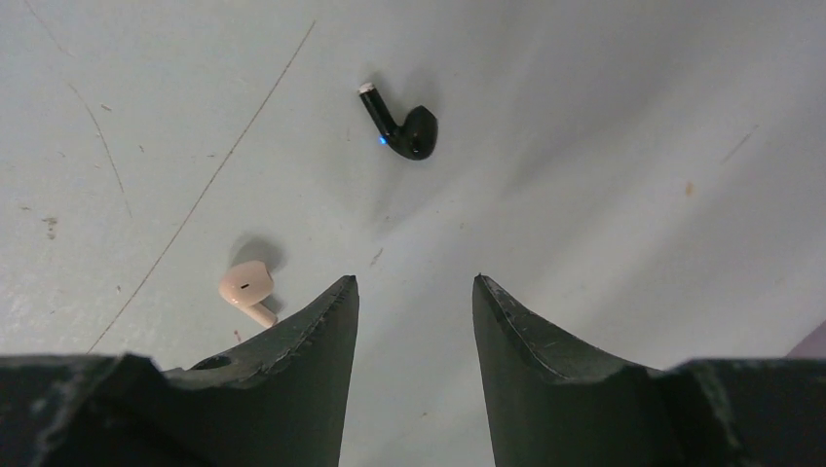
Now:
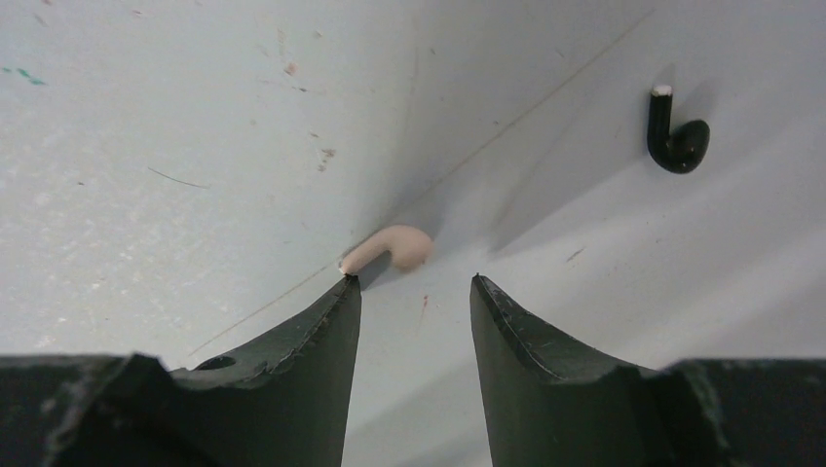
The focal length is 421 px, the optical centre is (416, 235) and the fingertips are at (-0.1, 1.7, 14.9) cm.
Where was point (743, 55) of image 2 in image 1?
[438, 39]
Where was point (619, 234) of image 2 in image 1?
[413, 230]
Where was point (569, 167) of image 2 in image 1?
[315, 178]
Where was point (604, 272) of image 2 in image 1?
[419, 268]
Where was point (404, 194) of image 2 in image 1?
[153, 241]
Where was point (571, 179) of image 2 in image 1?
[324, 188]
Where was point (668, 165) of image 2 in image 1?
[410, 154]
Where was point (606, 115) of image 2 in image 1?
[325, 122]
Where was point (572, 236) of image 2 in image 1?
[362, 241]
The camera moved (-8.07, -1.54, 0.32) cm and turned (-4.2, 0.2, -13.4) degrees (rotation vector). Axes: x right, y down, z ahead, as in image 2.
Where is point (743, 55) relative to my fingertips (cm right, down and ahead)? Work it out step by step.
Same point in image 1: (438, 39)
Lens distortion: small
With the camera's turn undone = (438, 39) rotated by (4.2, -0.2, 13.4) degrees = (487, 11)
Shift in x = 487 - 743 = -256 px
Pixels from centre = 487 - 416 = 71 px
Depth = (focal length * move right - pixels from centre * move ahead) / shift = (421 * (-8.07) - 71 * 0.32) / (-256) = (-3397.47 - 22.72) / (-256) = -3420.19 / (-256) = 13.4 cm
Right of the camera ≈ 10.6 cm
Down from the camera ≈ -5.8 cm
From the fingertips = (right, down, depth) - fingertips = (10.6, -5.8, 13.4) - (-0.1, 1.7, 14.9) = (10.7, -7.5, -1.5) cm
Between the fingers? no
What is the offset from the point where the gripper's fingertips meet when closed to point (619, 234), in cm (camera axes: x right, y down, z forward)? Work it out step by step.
Same point in image 1: (413, 230)
Lens distortion: small
With the camera's turn undone = (413, 230) rotated by (4.2, -0.2, 13.4) degrees = (416, 199)
Shift in x = 416 - 619 = -203 px
Pixels from centre = 416 - 416 = 0 px
Depth = (focal length * move right - pixels from centre * move ahead) / shift = (421 * (-8.07) - 0 * 0.32) / (-203) = (-3397.47 - 0) / (-203) = -3397.47 / (-203) = 16.7 cm
Right of the camera = (x - centre x) * depth / focal length = (619 - 416) * 16.7 / 421 = 8.1 cm
Down from the camera = (y - centre y) * depth / focal length = (234 - 235) * 16.7 / 421 = 0.0 cm
From the fingertips = (right, down, depth) - fingertips = (8.1, 0.0, 16.7) - (-0.1, 1.7, 14.9) = (8.2, -1.7, 1.8) cm
Between the fingers? no
